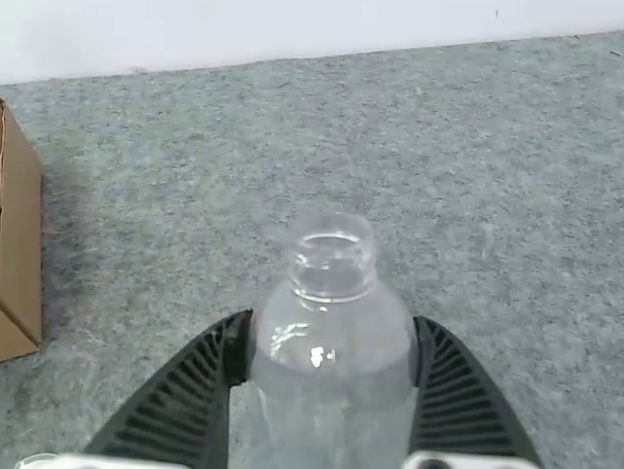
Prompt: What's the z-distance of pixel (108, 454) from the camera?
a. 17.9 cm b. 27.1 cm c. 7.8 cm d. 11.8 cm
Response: c.

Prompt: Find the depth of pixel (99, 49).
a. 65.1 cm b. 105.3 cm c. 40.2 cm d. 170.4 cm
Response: c.

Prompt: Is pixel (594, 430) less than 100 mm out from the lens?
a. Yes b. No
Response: b.

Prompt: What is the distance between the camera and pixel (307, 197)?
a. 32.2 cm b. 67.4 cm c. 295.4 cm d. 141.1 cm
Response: a.

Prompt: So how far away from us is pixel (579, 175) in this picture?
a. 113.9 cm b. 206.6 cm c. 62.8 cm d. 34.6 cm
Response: d.

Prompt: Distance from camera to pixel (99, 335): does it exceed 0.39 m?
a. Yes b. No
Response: b.

